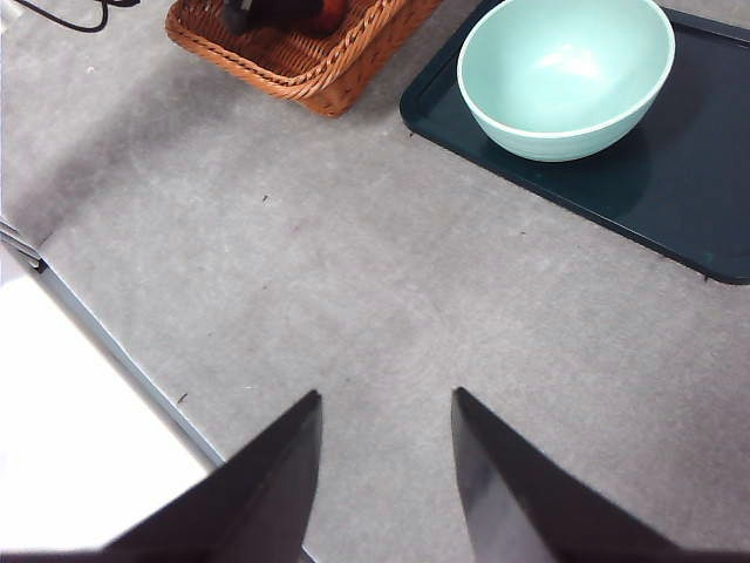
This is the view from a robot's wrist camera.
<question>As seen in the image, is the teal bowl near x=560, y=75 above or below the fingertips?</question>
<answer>Above.</answer>
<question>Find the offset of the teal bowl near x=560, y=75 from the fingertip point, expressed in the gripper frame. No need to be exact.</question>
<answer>Right 5 inches, then up 3 inches, then forward 11 inches.</answer>
